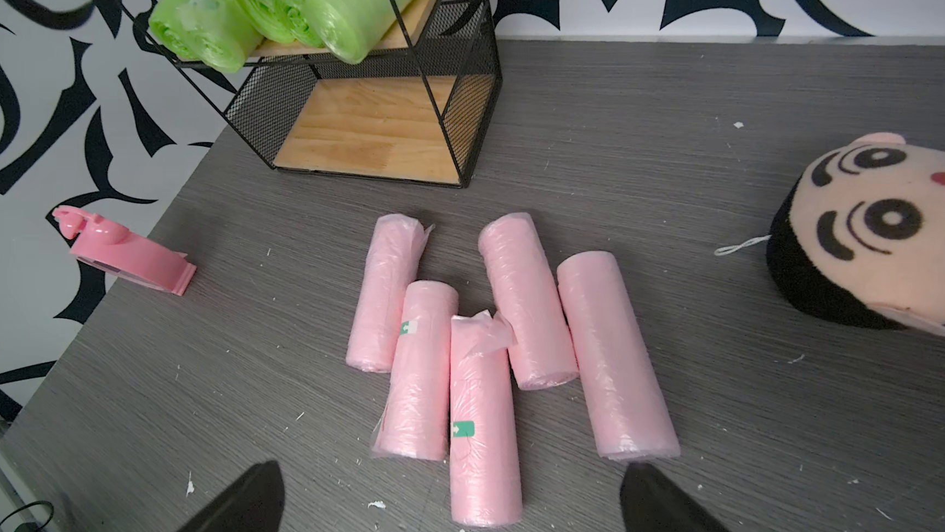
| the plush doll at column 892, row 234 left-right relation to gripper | Right. |
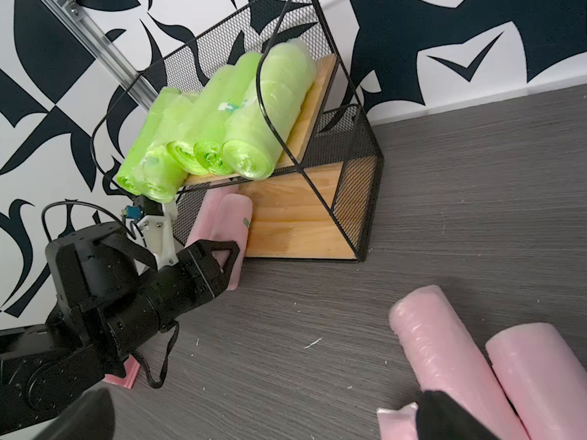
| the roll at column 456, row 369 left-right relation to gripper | Right. |
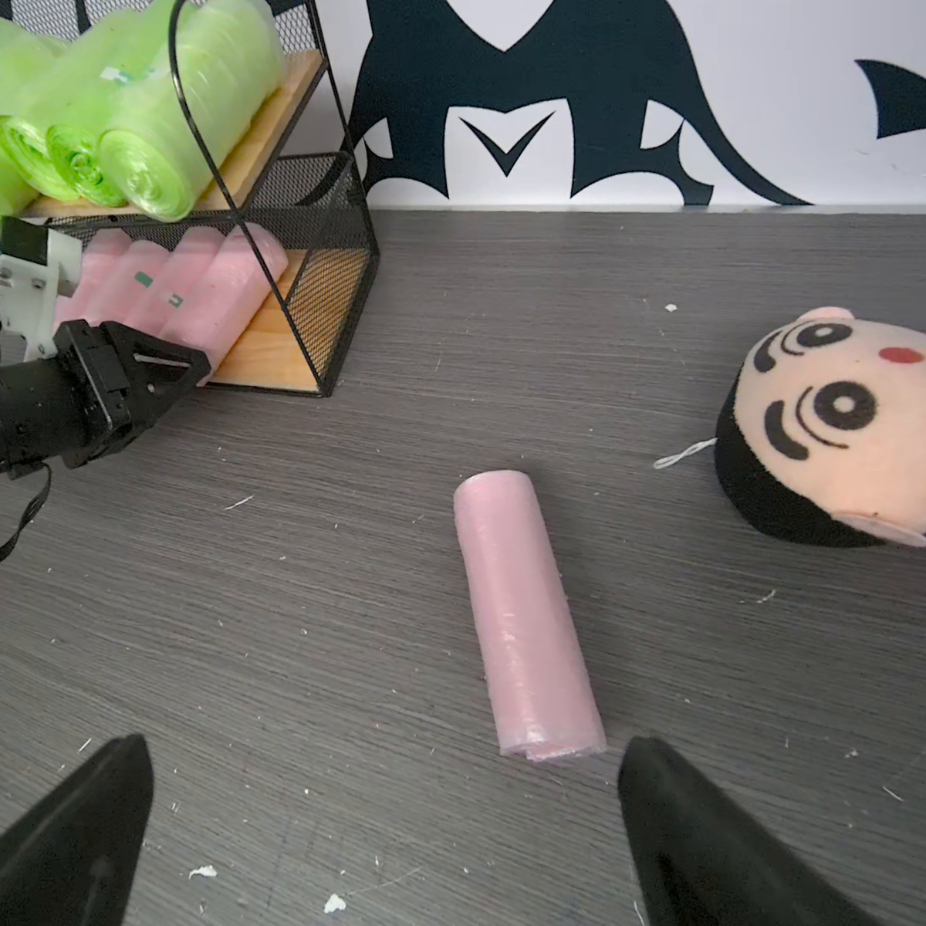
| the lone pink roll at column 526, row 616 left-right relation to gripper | Right. |
